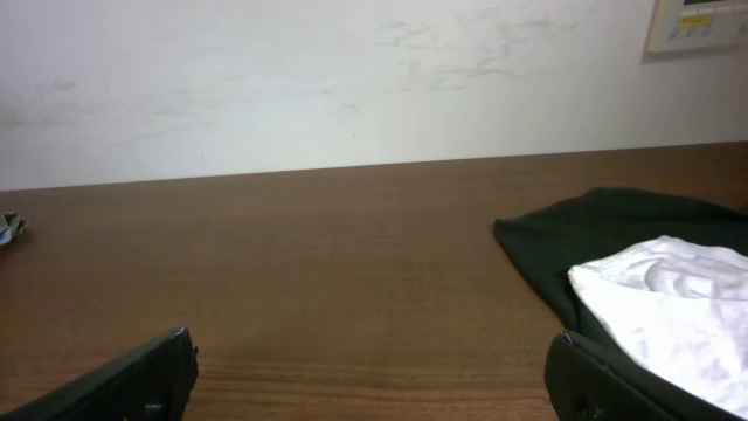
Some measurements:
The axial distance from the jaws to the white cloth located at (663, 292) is 7.0 inches.
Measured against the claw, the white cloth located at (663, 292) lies right.
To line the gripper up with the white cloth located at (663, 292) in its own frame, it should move 9.3 inches right and 4.6 inches down.
